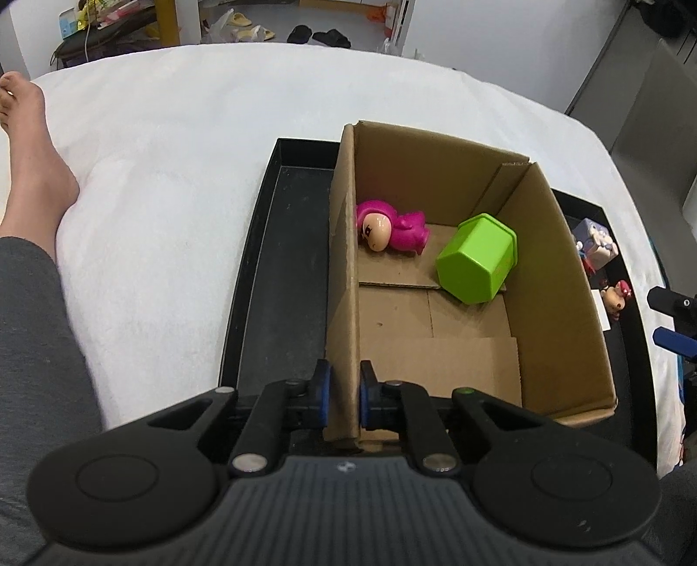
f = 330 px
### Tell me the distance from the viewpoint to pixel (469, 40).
1063 millimeters from the camera.

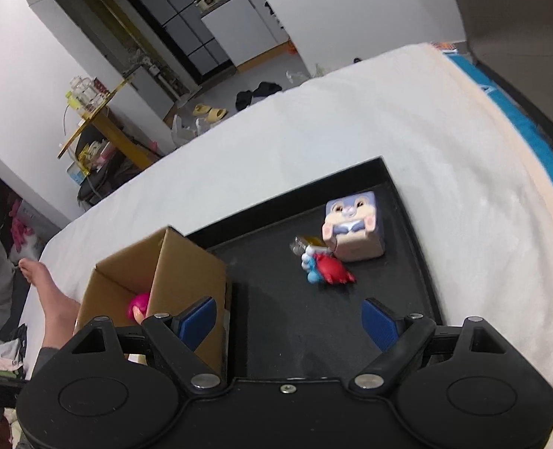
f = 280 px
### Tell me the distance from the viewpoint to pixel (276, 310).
249 millimeters from the camera.

